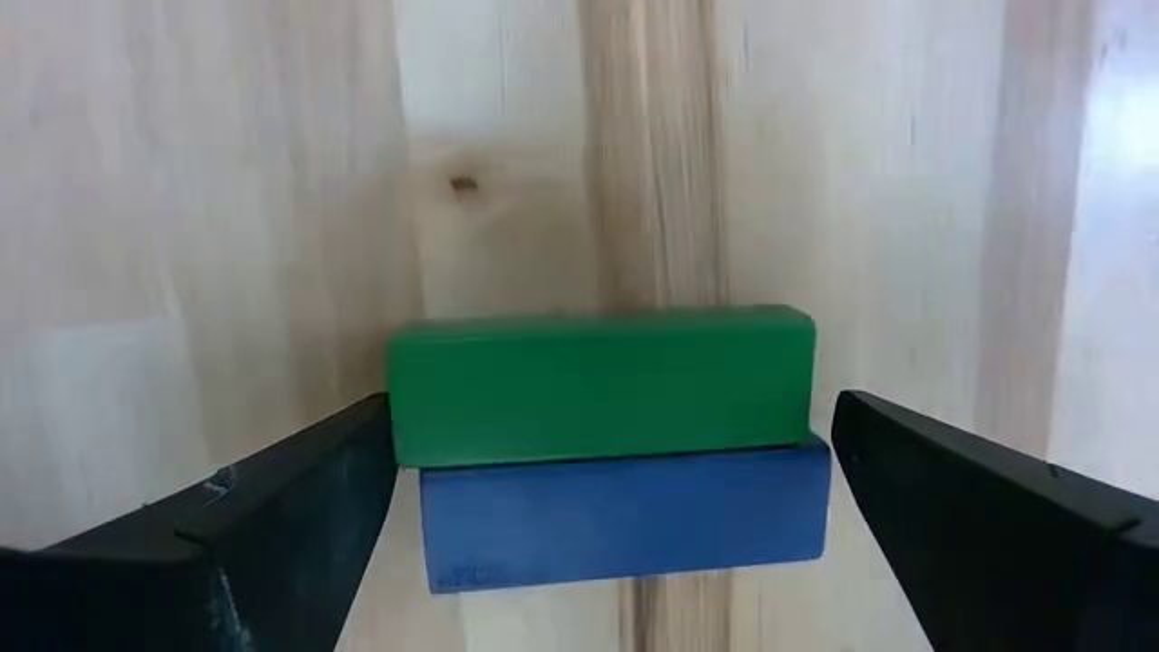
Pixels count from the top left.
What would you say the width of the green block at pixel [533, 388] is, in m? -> approximately 0.024 metres
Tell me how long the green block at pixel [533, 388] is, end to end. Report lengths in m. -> approximately 0.072 metres
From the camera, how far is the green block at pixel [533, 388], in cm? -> approximately 10.0 centimetres
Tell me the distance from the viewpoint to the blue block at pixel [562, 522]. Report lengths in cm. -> approximately 10.5 centimetres
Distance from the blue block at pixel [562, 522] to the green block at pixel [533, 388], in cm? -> approximately 2.5 centimetres
